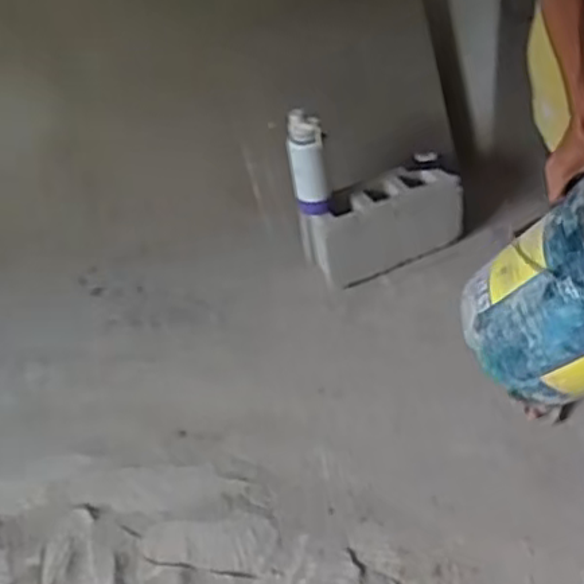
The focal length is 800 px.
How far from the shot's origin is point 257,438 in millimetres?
1737

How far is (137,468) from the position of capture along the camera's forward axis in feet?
5.585

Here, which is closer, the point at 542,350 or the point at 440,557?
the point at 542,350

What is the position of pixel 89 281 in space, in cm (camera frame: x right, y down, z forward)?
(-51.9, -2.6, 206.6)

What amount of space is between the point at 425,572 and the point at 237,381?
0.640 metres

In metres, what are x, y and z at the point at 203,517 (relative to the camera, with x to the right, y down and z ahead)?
(-0.174, 0.445, 1.594)

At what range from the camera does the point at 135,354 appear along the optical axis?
1928 mm

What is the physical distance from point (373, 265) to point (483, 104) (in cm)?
57.4

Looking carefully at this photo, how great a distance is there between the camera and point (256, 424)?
5.844 feet

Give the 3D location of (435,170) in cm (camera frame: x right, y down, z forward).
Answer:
(34.6, -29.4, 192.3)

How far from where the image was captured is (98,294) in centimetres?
198.2

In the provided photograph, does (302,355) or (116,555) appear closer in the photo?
(116,555)

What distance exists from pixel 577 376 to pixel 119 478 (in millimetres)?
974

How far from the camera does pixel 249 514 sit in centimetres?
158.6

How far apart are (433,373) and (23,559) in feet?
3.086

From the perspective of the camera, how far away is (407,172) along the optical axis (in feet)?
6.462

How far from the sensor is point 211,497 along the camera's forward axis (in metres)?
1.627

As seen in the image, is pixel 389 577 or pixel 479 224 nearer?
pixel 389 577

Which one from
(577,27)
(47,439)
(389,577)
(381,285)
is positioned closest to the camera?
(577,27)

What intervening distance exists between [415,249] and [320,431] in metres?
0.531

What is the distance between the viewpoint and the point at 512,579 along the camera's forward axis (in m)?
1.416

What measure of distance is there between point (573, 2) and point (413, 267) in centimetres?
103.7

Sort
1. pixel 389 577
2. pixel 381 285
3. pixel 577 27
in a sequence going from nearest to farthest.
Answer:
pixel 577 27 → pixel 389 577 → pixel 381 285
